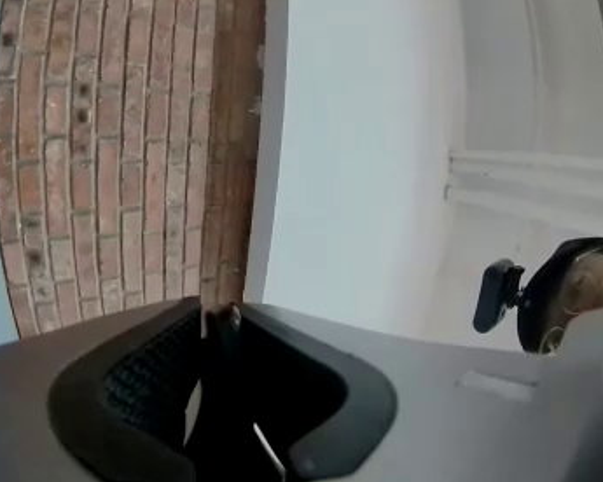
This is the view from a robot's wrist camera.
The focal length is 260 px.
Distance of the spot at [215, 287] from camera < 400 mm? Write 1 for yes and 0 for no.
0
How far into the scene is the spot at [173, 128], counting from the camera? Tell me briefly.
It's about 551 mm away.
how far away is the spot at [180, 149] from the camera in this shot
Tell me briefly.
That's 586 mm.
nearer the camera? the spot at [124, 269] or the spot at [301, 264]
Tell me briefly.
I'd say the spot at [124, 269].
